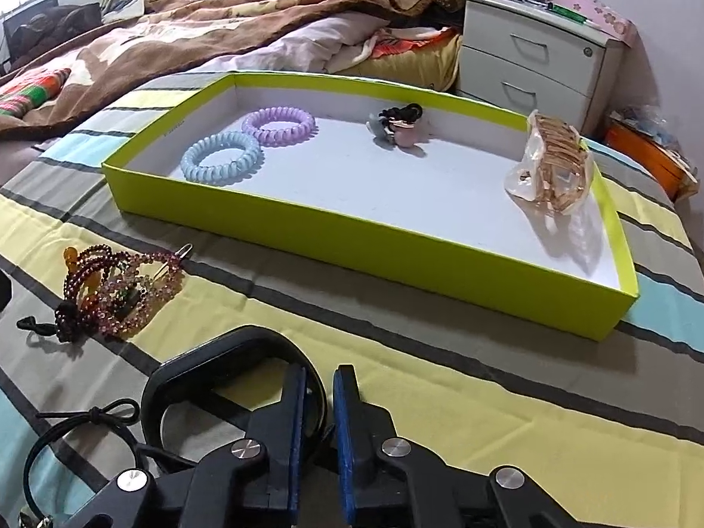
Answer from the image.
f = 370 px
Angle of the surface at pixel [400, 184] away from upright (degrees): 89
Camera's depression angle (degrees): 49
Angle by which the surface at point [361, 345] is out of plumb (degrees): 90
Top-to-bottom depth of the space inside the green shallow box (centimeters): 3.1
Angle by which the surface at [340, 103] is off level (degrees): 75
